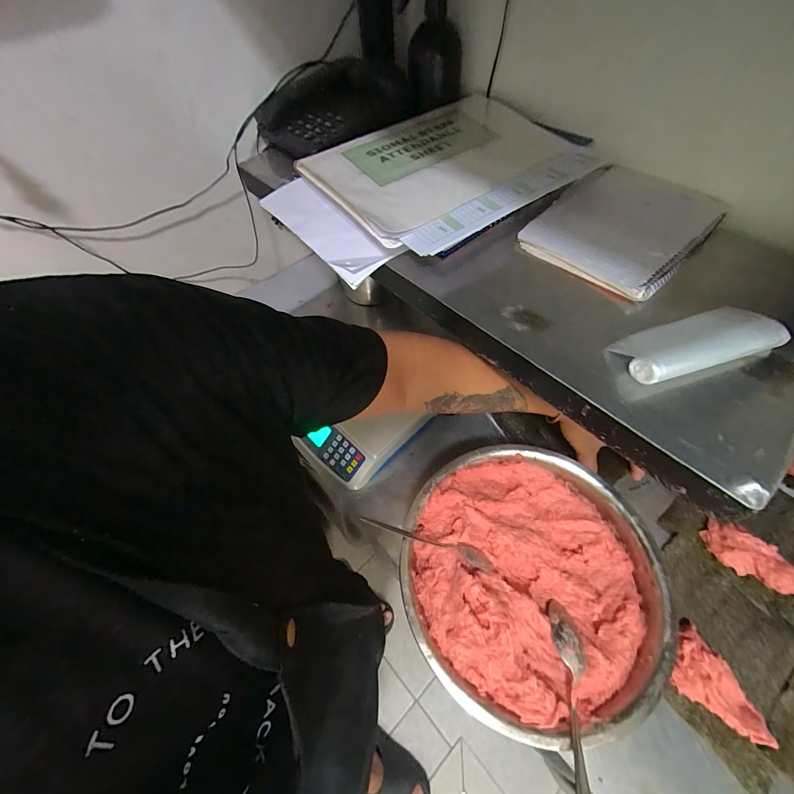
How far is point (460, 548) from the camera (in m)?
0.385
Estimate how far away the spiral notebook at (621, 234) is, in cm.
39.1
